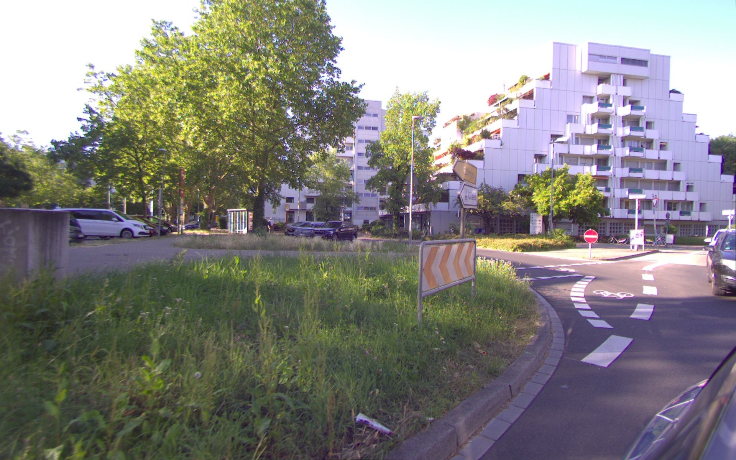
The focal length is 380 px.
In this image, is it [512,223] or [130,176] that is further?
[512,223]

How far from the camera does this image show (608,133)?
5303cm

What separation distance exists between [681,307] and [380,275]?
554 cm

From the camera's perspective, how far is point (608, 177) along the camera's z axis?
53.4 m

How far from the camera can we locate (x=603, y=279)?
10.4 m

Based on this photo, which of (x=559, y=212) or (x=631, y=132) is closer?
(x=559, y=212)

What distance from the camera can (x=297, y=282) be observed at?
5.96 metres

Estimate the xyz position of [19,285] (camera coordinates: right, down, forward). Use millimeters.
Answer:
(-3623, 607, 4015)

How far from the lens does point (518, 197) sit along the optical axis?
4487 cm

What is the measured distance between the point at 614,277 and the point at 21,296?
12644 mm

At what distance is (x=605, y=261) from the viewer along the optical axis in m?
15.1

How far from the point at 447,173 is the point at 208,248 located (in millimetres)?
38988

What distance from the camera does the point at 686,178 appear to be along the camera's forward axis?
54329mm

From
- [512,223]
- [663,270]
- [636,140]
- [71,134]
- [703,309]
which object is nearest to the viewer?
[703,309]

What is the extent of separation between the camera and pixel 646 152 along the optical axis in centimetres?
5203

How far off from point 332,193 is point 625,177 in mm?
48157

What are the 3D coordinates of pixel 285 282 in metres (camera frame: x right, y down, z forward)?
(-1.27, 0.89, 6.19)

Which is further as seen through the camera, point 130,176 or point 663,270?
point 130,176

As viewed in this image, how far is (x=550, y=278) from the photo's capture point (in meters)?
10.6

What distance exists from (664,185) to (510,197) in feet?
96.8

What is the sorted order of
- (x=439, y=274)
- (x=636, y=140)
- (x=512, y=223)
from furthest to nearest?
1. (x=636, y=140)
2. (x=512, y=223)
3. (x=439, y=274)

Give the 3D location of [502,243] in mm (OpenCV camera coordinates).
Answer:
(8247, 1033, 22511)

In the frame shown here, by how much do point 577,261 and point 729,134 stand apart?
80818mm
